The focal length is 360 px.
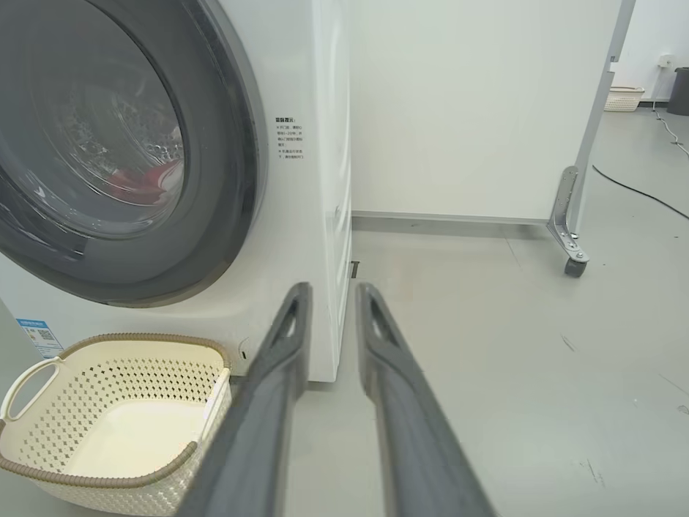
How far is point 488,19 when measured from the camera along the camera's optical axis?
0.760 meters

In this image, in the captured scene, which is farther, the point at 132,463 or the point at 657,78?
the point at 657,78

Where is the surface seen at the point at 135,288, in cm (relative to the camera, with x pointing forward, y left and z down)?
(45.1, 27.3, 4.0)

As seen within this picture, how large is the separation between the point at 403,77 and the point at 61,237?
758 millimetres

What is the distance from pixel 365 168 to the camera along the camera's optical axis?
99.2cm

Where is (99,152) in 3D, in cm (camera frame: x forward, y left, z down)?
(49.3, 35.5, -15.4)

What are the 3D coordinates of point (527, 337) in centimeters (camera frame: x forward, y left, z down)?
(74.6, -36.3, 15.8)

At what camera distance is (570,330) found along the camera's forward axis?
0.765 meters

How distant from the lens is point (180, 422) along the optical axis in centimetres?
55.9

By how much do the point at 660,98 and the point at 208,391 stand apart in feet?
10.821

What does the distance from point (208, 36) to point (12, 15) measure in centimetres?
26.6

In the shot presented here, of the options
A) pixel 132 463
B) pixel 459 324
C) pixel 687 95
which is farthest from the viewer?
pixel 687 95

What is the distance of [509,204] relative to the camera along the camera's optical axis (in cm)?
100.5

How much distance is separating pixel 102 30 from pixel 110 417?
564 mm

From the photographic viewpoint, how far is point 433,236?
1091 mm

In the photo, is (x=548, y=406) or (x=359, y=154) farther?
(x=359, y=154)

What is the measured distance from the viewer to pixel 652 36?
7.683 feet

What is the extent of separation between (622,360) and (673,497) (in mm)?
255

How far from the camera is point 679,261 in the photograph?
96.9cm

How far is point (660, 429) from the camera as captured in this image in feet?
1.891

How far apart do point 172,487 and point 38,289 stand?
38.8 centimetres

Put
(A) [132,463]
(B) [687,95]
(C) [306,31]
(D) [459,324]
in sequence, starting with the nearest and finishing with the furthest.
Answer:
(C) [306,31]
(A) [132,463]
(D) [459,324]
(B) [687,95]
